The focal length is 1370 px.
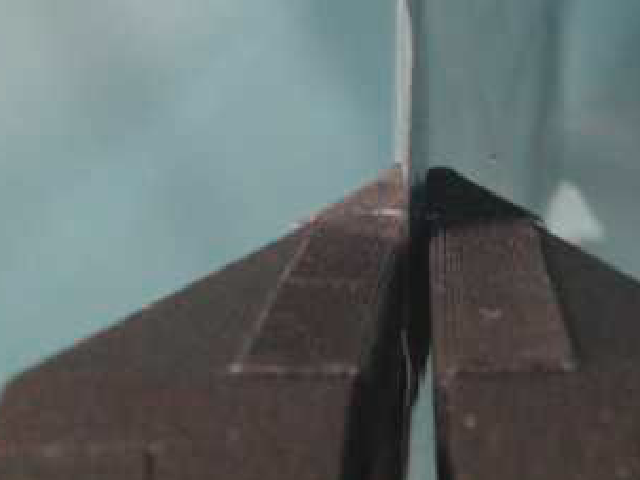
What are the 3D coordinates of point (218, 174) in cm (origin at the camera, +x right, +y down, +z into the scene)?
(-2.6, -1.7, 36.4)

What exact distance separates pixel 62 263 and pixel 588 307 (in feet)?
0.964

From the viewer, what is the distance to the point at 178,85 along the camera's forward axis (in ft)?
1.182

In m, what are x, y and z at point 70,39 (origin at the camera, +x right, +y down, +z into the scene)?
(-0.065, -0.053, 0.365)

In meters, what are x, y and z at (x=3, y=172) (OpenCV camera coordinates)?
(-0.086, -0.019, 0.381)

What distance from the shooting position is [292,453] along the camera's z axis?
8.5 cm

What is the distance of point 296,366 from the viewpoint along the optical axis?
0.313ft

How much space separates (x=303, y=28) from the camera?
1.139ft

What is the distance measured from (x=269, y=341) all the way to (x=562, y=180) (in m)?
0.247

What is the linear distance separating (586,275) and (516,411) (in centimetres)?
2.7

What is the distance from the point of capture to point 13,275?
0.388 m

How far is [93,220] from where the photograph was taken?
377 mm

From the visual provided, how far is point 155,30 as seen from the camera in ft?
1.176

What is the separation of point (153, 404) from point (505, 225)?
48mm

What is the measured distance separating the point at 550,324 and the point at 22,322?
307 mm

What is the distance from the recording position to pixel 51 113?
37.2 cm

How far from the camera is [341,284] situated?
0.366 feet
